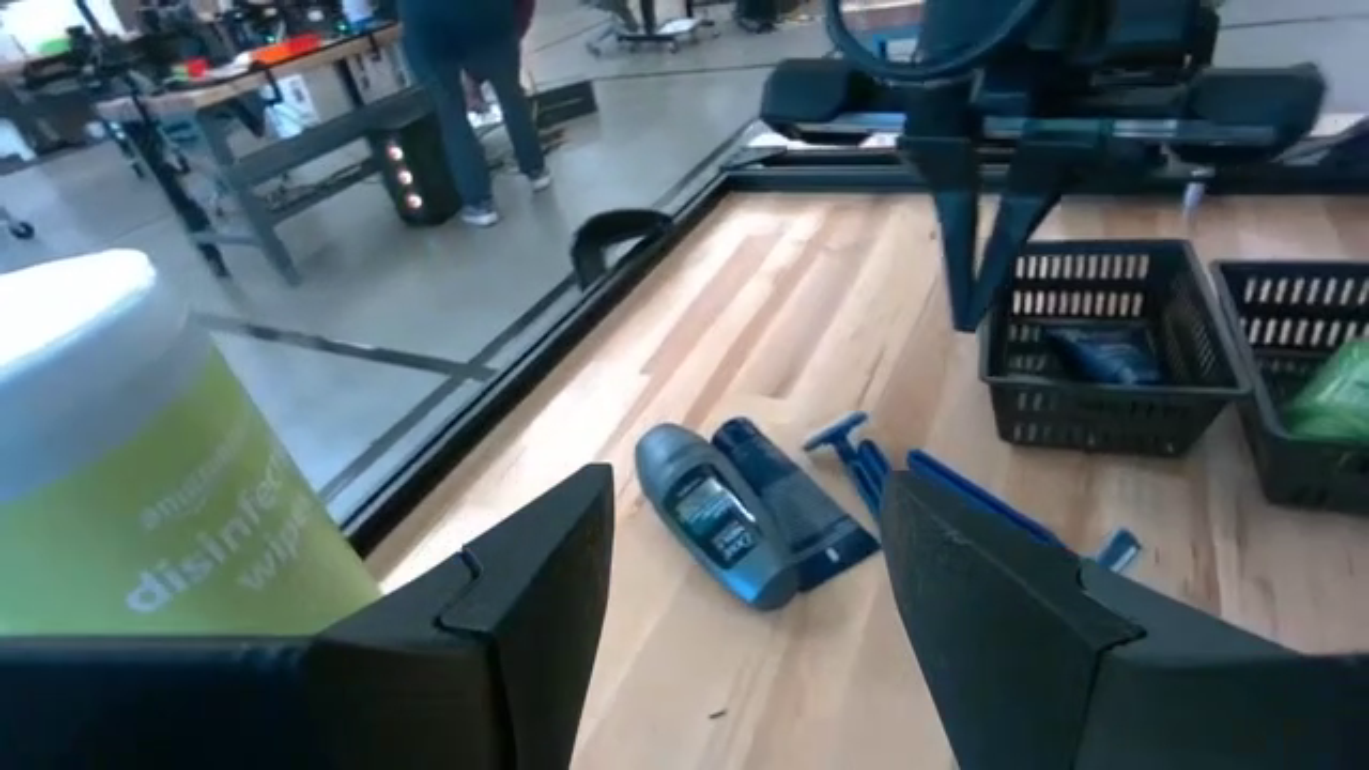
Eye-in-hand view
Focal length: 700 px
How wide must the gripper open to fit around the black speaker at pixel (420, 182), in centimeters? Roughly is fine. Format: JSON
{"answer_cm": 28}
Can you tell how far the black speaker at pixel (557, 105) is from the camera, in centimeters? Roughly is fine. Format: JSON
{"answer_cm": 421}
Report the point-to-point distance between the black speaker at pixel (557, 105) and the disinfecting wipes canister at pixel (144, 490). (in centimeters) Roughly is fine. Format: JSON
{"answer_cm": 443}
